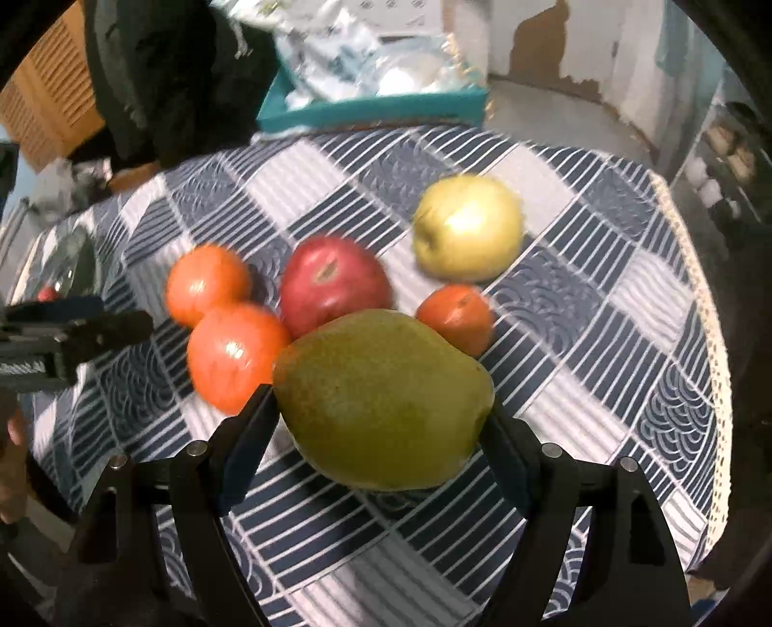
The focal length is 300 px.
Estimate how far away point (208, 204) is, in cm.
25.3
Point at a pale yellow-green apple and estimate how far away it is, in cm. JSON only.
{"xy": [467, 221], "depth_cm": 15.6}
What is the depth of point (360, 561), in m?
0.121
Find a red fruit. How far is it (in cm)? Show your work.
Pixel: (331, 279)
Endpoints: (280, 295), (379, 263)
Span in pixels = √((379 − 280)² + (295 − 263)²) = 104 px
Real span ≈ 5.7 cm
Depth = focal length × real span ÷ span in pixels = 300 × 5.7 ÷ 104 = 16.4 cm
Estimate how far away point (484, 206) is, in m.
0.154
